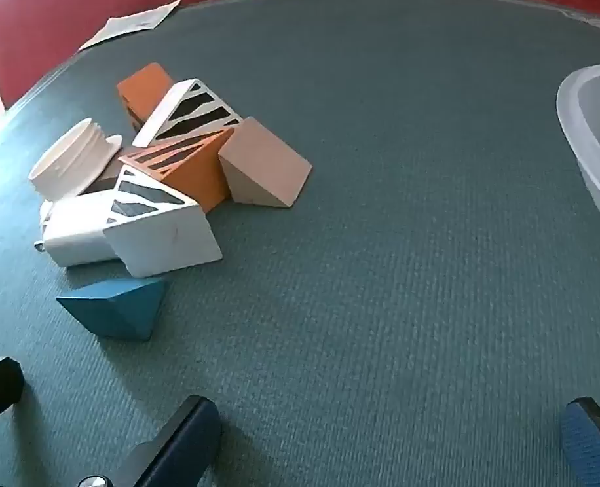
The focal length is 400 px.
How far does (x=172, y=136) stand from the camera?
7.00 inches

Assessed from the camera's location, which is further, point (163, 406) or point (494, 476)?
point (163, 406)

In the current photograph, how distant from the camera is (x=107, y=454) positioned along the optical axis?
0.108 meters

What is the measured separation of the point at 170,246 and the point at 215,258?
0.019 metres

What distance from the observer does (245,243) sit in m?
0.159

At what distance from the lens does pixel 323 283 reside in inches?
5.48

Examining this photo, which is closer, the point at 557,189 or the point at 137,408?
the point at 137,408

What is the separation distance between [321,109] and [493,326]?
0.157 m

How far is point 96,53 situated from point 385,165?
0.465 meters

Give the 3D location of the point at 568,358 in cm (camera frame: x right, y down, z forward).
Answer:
(8.3, 3.5, 10.2)

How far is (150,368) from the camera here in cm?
12.7

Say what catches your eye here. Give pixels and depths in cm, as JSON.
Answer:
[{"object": "tabletop", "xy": [388, 264], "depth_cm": 14.0}, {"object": "blocks", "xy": [174, 180], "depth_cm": 15.2}]

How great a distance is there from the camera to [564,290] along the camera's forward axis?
120 mm

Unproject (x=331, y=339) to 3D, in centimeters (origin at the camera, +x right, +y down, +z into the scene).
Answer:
(1.0, 3.0, 12.4)

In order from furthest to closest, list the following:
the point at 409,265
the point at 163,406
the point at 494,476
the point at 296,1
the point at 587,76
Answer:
the point at 296,1
the point at 587,76
the point at 409,265
the point at 163,406
the point at 494,476

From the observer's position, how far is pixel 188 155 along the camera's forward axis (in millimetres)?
157

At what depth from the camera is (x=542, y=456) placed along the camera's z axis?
3.34 inches

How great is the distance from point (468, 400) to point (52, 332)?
0.530 feet
